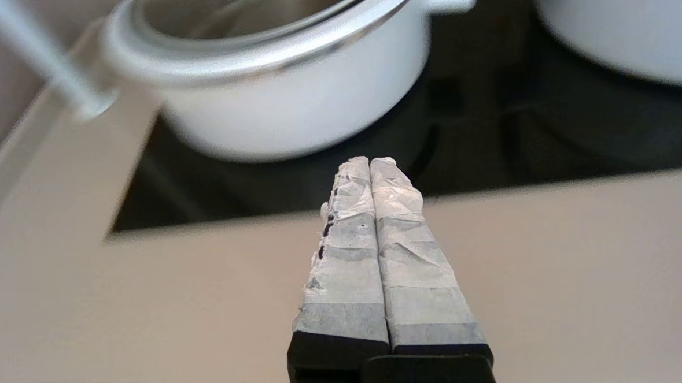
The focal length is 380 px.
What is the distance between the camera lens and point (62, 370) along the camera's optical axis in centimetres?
31.0

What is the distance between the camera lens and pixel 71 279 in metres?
0.362

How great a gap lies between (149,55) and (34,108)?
354 millimetres

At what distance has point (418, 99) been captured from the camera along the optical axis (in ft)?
1.291

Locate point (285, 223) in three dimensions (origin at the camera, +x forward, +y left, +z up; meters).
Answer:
(0.342, 0.050, -0.029)

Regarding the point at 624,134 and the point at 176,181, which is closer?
the point at 624,134

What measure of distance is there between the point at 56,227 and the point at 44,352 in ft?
0.467

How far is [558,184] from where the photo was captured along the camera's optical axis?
309 mm

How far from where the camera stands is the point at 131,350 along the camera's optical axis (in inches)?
12.09

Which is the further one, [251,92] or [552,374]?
[251,92]

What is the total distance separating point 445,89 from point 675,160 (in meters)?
0.202

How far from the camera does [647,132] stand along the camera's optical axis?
318 mm

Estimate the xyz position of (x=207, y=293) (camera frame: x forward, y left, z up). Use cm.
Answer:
(32.1, 11.4, -8.7)

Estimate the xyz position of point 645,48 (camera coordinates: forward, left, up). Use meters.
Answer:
(0.329, -0.266, 0.126)

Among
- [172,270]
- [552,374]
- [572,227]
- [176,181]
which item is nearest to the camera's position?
[552,374]

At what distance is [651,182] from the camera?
0.296 meters

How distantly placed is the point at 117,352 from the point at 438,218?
290mm

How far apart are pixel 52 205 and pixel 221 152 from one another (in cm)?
21.6

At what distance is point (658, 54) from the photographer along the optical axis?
0.327 meters

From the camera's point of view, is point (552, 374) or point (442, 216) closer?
point (552, 374)

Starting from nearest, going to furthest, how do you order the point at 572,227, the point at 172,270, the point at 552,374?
the point at 552,374, the point at 572,227, the point at 172,270

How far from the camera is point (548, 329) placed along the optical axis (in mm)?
251

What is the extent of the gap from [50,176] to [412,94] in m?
0.452
